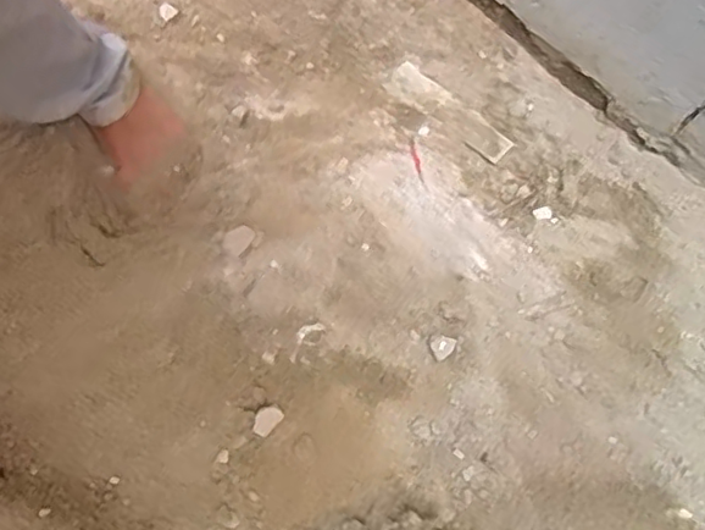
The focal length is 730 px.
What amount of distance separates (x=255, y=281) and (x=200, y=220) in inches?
3.73

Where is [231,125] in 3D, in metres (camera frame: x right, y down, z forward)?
(-0.149, -0.171, 0.891)

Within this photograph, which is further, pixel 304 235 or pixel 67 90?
pixel 304 235

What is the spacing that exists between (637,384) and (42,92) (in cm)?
68.5

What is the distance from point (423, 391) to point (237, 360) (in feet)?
0.687

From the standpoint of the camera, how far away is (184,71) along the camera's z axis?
0.918 m

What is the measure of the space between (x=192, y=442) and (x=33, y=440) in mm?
158

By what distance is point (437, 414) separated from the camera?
78.4cm

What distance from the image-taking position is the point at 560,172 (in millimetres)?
842

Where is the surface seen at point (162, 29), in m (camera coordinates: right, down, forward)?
(-0.241, -0.298, 0.923)

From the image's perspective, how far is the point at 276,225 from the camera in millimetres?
850

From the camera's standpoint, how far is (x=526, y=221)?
853mm

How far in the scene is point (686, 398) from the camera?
78.0cm

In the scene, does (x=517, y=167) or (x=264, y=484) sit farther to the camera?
(x=517, y=167)

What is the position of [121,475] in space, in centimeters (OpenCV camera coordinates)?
(-22.2, 20.2, 69.8)

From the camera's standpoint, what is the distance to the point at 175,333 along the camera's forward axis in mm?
757

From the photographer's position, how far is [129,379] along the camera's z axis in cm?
72.0

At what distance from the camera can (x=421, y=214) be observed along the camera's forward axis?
2.811ft

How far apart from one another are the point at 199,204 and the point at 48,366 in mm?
251

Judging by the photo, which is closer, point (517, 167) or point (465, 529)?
point (465, 529)

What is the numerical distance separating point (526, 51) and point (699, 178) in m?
0.238
